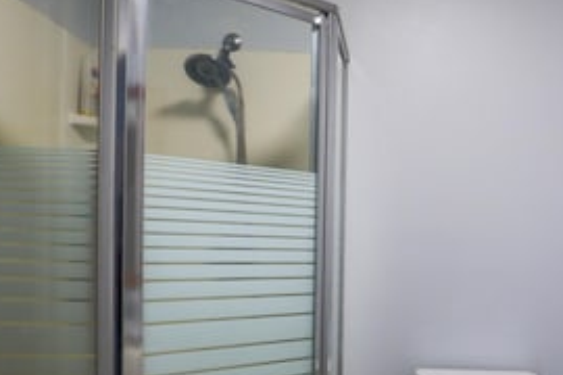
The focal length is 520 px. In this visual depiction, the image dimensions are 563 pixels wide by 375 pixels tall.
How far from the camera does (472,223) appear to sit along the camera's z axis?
1.81 metres

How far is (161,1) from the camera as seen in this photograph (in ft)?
4.87

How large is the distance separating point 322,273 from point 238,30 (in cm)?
72

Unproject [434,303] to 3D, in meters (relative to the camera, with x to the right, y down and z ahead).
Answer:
(0.56, 0.42, 1.81)

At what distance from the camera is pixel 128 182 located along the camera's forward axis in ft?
4.51

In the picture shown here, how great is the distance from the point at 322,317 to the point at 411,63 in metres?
0.99

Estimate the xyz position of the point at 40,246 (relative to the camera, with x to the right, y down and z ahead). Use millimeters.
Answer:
(-535, 158, 1457)

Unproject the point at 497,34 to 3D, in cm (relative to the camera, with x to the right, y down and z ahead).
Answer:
(79, -57, 187)

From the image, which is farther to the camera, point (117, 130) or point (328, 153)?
point (328, 153)

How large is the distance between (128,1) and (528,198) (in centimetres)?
133

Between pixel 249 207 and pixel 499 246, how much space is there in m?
0.91

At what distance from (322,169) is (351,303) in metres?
0.56

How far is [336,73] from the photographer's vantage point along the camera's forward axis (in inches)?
69.9

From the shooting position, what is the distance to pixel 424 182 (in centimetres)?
187

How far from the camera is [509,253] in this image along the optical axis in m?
1.76

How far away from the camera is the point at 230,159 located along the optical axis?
154 centimetres

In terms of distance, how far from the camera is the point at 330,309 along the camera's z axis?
5.27 ft

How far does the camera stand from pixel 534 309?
171 cm

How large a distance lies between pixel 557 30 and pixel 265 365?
1547mm

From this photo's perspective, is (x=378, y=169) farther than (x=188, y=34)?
Yes

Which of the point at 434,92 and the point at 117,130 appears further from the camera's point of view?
the point at 434,92
